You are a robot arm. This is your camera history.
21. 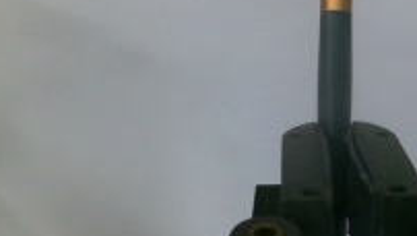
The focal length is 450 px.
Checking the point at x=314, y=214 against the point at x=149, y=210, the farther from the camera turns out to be the point at x=149, y=210.
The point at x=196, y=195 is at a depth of 8.6 inches.
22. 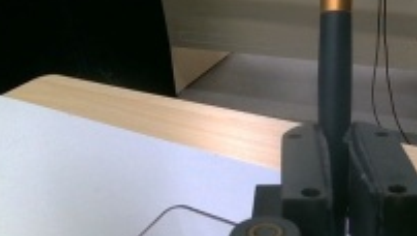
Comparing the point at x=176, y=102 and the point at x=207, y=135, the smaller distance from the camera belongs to the point at x=207, y=135.
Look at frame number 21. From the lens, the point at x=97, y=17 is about 12.9 inches away.
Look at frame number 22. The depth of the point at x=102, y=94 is 24.5 inches.
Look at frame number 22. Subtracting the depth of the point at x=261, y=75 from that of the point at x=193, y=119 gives -61.4 inches.
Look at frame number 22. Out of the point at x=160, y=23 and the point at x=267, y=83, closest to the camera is the point at x=160, y=23.
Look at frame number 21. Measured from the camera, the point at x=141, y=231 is 8.6 inches away.
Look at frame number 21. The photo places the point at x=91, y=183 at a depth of 9.6 inches.
